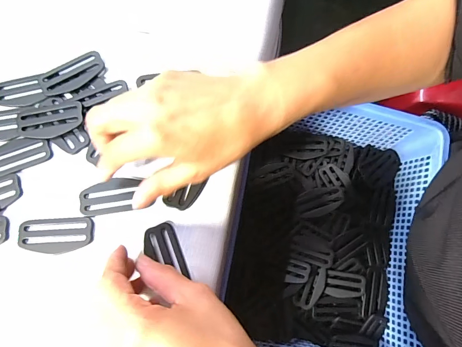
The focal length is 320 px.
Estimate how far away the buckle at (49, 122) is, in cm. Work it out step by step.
Endpoints: (17, 127), (82, 116)
Physical size ≈ 5.8 cm
Apparent size = √((82 - 17)² + (127 - 116)²) = 66 px
Distance from the camera = focal length × physical size / apparent size = 320 × 5.8 / 66 = 28.1 cm
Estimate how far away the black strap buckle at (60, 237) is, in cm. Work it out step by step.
Endpoints: (18, 238), (93, 234)
Physical size ≈ 6.1 cm
Apparent size = √((93 - 18)² + (238 - 234)²) = 75 px
Distance from the camera = focal length × physical size / apparent size = 320 × 6.1 / 75 = 26.0 cm
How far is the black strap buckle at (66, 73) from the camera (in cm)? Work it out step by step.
Endpoints: (42, 90), (103, 61)
Physical size ≈ 6.2 cm
Apparent size = √((103 - 42)² + (90 - 61)²) = 68 px
Distance from the camera = focal length × physical size / apparent size = 320 × 6.2 / 68 = 29.2 cm
